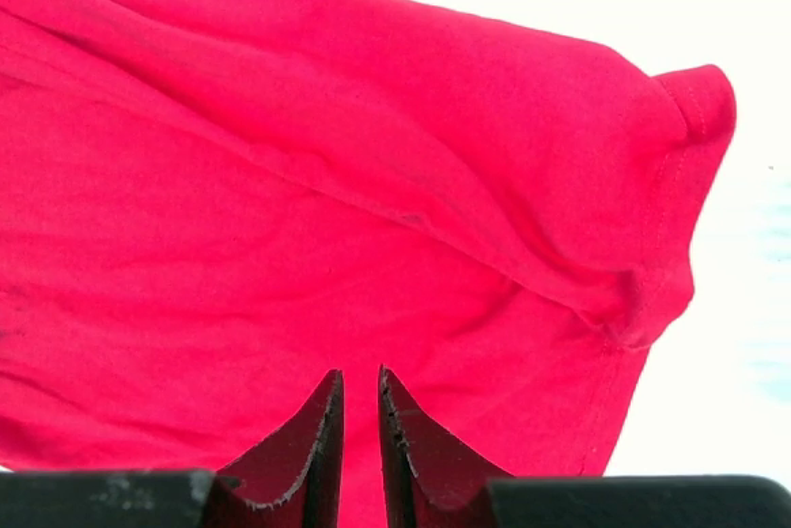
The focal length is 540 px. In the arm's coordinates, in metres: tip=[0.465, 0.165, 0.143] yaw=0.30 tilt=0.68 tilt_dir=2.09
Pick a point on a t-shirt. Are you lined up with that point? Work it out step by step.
T-shirt: at (261, 202)
Where the gripper would land if lowered straight down: (408, 287)
Gap right in the image ≈ -0.076 m
Gap up in the image ≈ 0.042 m
Image right, in the arm's axes = (cos(yaw), sin(yaw)) = (cos(0.30), sin(0.30)) = (0.955, 0.296)
Image up, in the arm's axes = (-sin(yaw), cos(yaw)) = (-0.296, 0.955)
Move = gap right × image right + gap up × image up = -0.076 × (0.955, 0.296) + 0.042 × (-0.296, 0.955) = (-0.085, 0.018) m
Target = tip + move = (0.465, 0.165) + (-0.085, 0.018) = (0.380, 0.183) m
Distance to move = √((-0.085)² + 0.018²) = 0.087 m
Lined up (within 0.02 m)? 0.087 ≥ 0.02, so no
